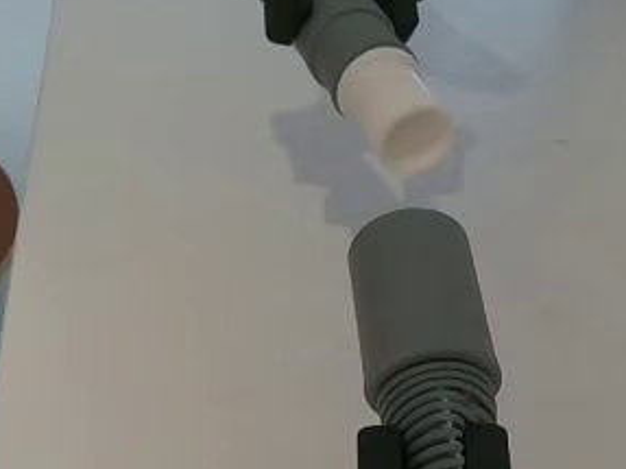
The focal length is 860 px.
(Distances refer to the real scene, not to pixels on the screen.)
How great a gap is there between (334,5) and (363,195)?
0.148 meters

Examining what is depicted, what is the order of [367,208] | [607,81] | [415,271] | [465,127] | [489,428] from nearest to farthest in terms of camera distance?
[489,428]
[415,271]
[367,208]
[465,127]
[607,81]

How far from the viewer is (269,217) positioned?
382 mm

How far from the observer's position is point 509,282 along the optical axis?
0.382 m

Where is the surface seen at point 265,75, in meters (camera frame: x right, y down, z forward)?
(-0.025, -0.086, 0.489)

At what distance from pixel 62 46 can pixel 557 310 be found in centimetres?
29.8

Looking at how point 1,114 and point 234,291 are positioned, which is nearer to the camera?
point 234,291

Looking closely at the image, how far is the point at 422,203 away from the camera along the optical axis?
16.51 inches

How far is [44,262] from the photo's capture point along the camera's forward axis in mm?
337

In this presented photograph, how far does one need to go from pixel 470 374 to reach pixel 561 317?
209 mm

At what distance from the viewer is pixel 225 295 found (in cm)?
33.6

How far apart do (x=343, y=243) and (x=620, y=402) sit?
13.4 centimetres

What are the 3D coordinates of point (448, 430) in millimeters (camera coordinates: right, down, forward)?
(26, 38, 163)

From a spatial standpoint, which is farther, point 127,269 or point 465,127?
point 465,127

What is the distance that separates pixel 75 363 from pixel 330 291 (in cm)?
10.3

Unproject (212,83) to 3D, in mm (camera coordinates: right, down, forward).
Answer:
(-52, -78, 473)

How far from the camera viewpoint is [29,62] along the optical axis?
109.1 centimetres

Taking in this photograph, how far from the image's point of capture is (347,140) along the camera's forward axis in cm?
44.5

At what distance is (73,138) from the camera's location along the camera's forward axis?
414 millimetres

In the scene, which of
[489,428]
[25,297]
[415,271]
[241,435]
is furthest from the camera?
[25,297]

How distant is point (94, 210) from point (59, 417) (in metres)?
0.117

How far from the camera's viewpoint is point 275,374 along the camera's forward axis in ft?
0.998

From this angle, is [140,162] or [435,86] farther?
[435,86]
